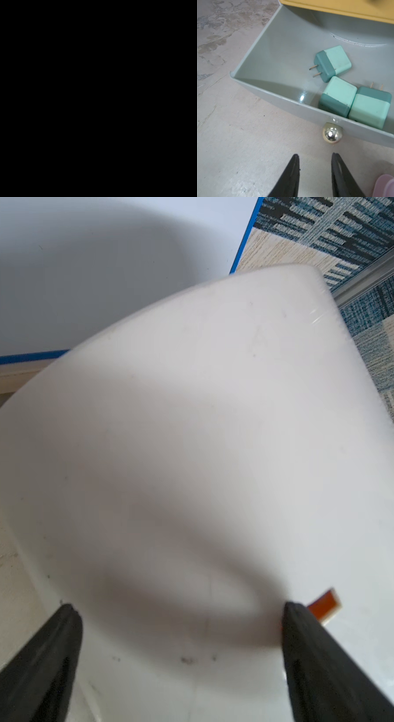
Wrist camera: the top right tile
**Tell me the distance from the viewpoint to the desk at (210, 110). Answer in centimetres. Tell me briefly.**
21.8 cm or so.

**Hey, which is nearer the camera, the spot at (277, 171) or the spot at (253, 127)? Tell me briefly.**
The spot at (277, 171) is closer.

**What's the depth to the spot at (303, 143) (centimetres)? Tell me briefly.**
About 17.2 cm from the camera.

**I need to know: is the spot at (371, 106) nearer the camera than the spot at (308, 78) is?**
Yes

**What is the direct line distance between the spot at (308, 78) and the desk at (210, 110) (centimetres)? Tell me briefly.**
~17.3 cm

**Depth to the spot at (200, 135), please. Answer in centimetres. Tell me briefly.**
Approximately 20.5 cm.

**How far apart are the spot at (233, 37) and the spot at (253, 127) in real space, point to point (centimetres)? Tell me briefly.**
Approximately 20.4 cm.

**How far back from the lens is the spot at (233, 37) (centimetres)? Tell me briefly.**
The camera is 27.9 cm from the spot at (233, 37).

